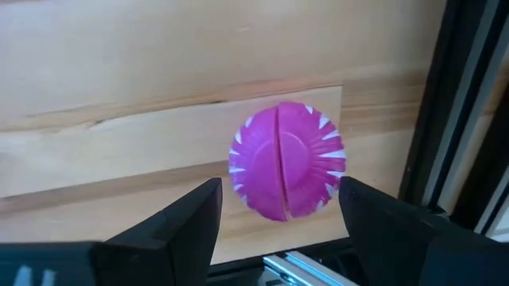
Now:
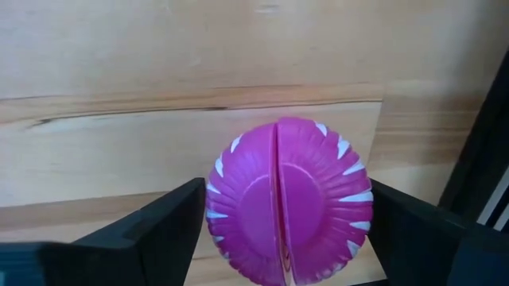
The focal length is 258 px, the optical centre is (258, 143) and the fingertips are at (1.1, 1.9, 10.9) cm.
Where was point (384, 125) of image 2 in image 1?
[347, 103]
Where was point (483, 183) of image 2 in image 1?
[432, 142]
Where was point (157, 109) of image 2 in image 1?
[175, 106]
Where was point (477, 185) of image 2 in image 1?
[429, 144]
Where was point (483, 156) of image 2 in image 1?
[431, 121]
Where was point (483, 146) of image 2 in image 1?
[430, 113]
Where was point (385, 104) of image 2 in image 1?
[345, 87]
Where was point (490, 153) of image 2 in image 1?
[434, 118]
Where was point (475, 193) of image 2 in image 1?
[429, 150]
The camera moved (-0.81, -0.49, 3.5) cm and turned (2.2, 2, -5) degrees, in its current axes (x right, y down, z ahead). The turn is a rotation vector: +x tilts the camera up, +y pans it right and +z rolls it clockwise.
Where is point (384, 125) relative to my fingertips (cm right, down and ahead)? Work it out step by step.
In image 1: (347, 103)
Lens distortion: small
Corrected for the turn = (347, 103) rotated by (-2.2, -2, 5) degrees = (339, 121)
Disparity in x = 339 - 384 = -45 px
Pixels from centre = 339 - 258 = 81 px
Depth = (focal length × move right - pixels from centre × move ahead) / disparity = (258 × (-0.81) - 81 × 3.5) / (-45) = (-208.98 - 283.5) / (-45) = -492.48 / (-45) = 10.9 cm
Right of the camera = (x - centre x) × depth / focal length = (384 - 258) × 10.9 / 258 = 5.3 cm
Down from the camera = (y - centre y) × depth / focal length = (125 - 143) × 10.9 / 258 = -0.8 cm
Offset = (right, down, depth) - fingertips = (5.3, -0.8, 10.9) - (1.1, 1.9, 10.9) = (4.2, -2.7, 0.0) cm
Would the fingertips close on that exact spot? no
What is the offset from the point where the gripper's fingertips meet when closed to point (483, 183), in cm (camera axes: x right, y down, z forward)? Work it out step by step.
In image 1: (432, 142)
Lens distortion: small
Corrected for the turn = (432, 142) rotated by (-2.2, -2, 5) degrees = (418, 166)
Disparity in x = 418 - 483 = -65 px
Pixels from centre = 418 - 258 = 160 px
Depth = (focal length × move right - pixels from centre × move ahead) / disparity = (258 × (-0.81) - 160 × 3.5) / (-65) = (-208.98 - 560) / (-65) = -768.98 / (-65) = 11.8 cm
Right of the camera = (x - centre x) × depth / focal length = (483 - 258) × 11.8 / 258 = 10.3 cm
Down from the camera = (y - centre y) × depth / focal length = (183 - 143) × 11.8 / 258 = 1.8 cm
Offset = (right, down, depth) - fingertips = (10.3, 1.8, 11.8) - (1.1, 1.9, 10.9) = (9.2, -0.1, 0.9) cm
Would the fingertips close on that exact spot? no
